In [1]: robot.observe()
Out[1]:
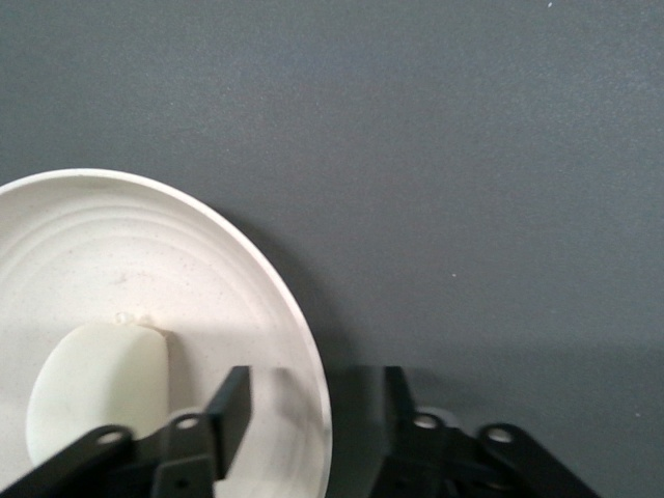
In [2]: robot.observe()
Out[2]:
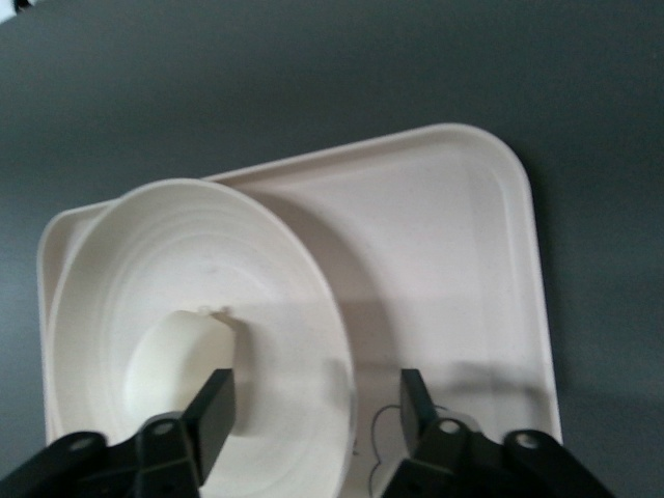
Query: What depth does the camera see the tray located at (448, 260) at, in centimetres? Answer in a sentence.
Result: The camera is separated from the tray located at (448, 260) by 17.7 cm.
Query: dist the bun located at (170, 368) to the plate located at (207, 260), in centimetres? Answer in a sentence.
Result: The distance from the bun located at (170, 368) to the plate located at (207, 260) is 6.2 cm.
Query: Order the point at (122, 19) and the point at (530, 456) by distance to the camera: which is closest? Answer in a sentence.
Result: Of the point at (530, 456) and the point at (122, 19), the one nearer the lens is the point at (530, 456).
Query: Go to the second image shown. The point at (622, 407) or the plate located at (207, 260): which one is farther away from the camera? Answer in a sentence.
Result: Looking at the point at (622, 407) and the plate located at (207, 260), the one further back is the plate located at (207, 260).
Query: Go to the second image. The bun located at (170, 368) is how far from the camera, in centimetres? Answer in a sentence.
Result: Measured from the camera, the bun located at (170, 368) is 18.6 cm away.
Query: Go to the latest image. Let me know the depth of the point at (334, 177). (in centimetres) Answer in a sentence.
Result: The camera sees the point at (334, 177) at a depth of 19.8 cm.
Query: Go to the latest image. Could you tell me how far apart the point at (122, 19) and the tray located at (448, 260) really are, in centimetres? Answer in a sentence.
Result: Between the point at (122, 19) and the tray located at (448, 260), the distance is 25.8 cm.
